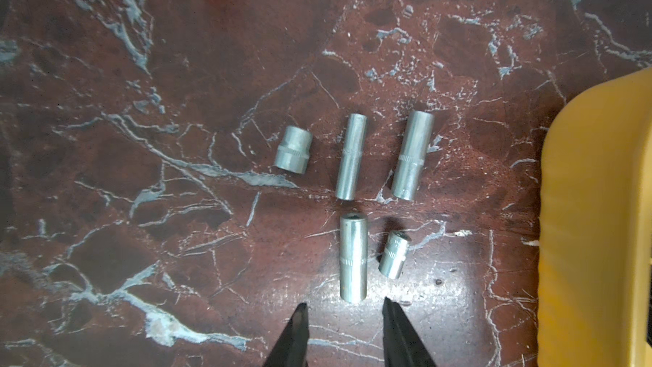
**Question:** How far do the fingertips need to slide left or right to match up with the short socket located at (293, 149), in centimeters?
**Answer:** left by 2.9

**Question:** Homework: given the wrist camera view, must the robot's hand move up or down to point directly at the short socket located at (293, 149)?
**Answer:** up

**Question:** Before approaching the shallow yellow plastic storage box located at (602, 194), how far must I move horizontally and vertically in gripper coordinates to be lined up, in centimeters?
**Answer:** right by 11.4 and up by 3.2

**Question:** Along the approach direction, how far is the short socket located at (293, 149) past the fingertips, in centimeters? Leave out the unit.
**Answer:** 6.2

